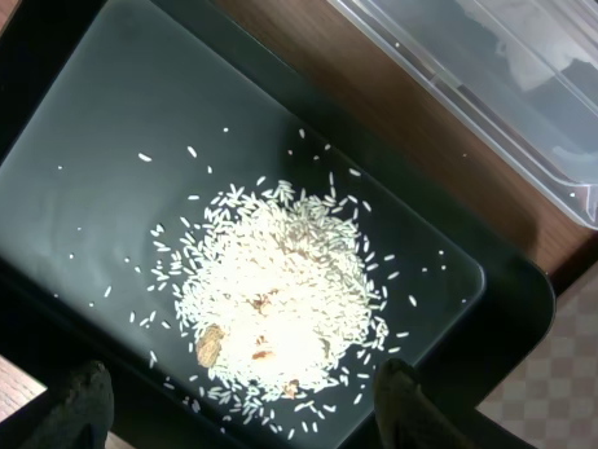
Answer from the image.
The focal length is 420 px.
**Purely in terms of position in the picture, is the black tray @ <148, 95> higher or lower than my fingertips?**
Higher.

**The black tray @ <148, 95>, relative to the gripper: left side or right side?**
Left.

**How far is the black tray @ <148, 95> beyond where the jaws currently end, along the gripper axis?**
15.1 cm.

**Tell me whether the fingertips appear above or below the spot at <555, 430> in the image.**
Above.

